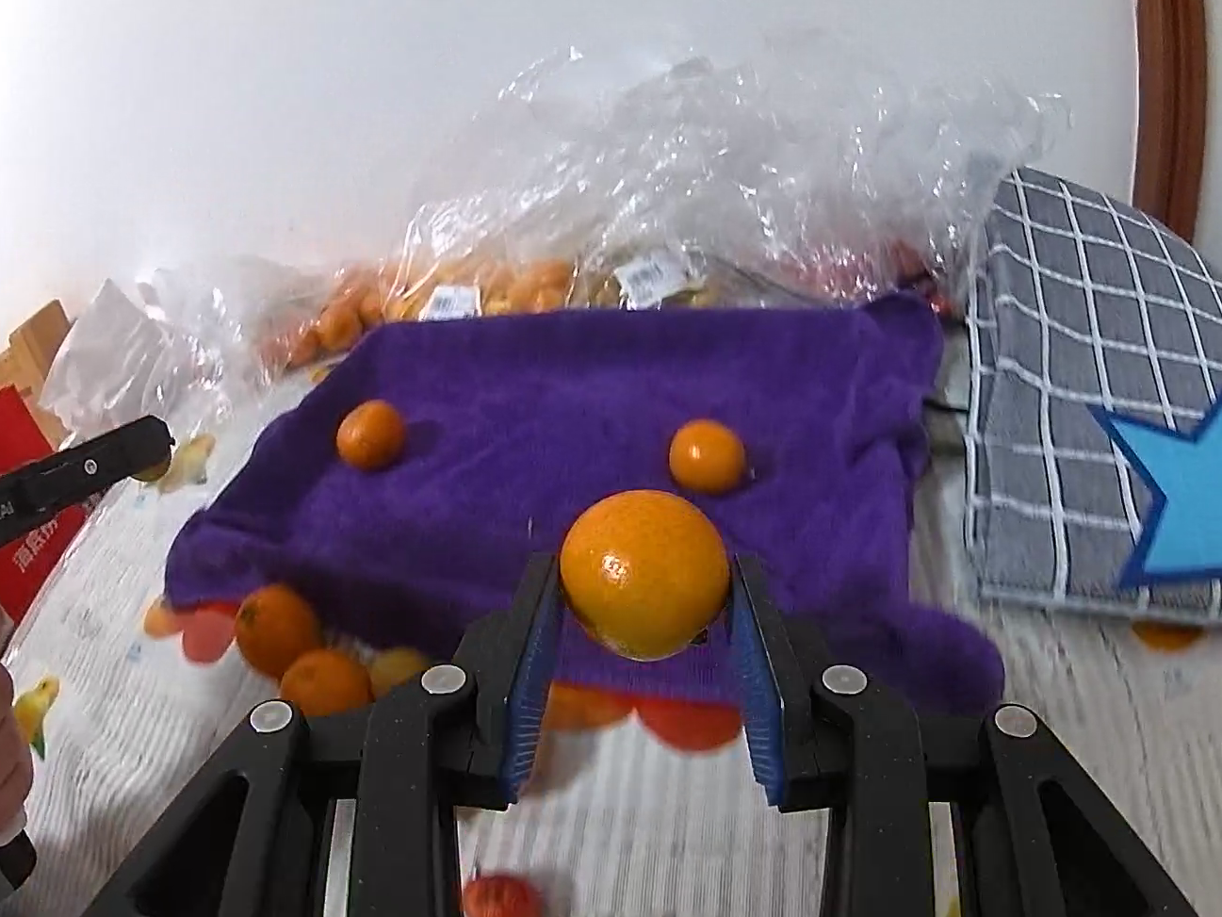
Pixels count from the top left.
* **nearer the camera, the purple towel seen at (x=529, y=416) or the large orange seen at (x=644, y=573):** The large orange
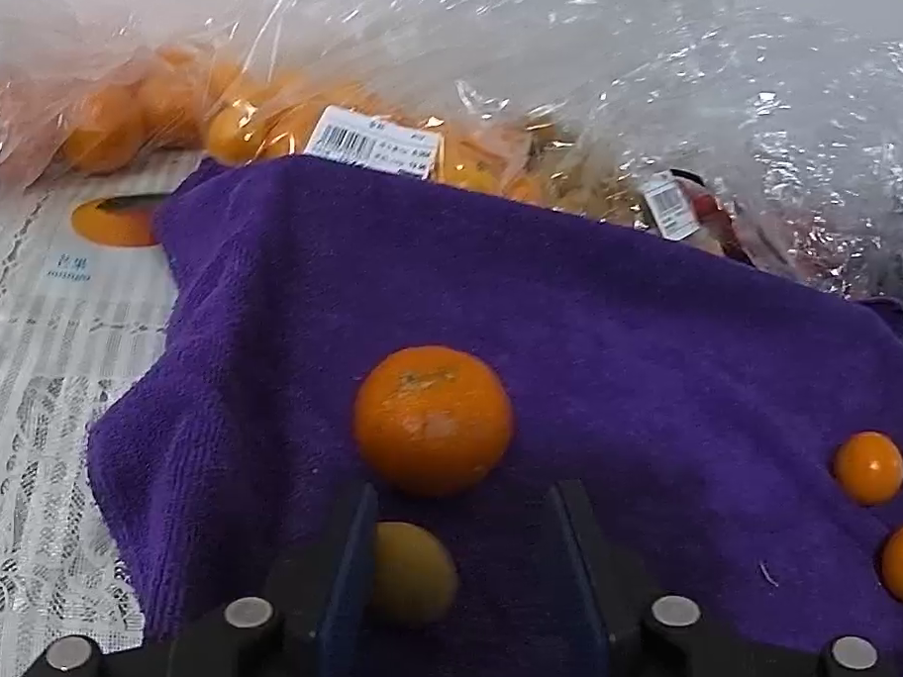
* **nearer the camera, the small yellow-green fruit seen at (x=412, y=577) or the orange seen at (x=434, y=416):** The small yellow-green fruit
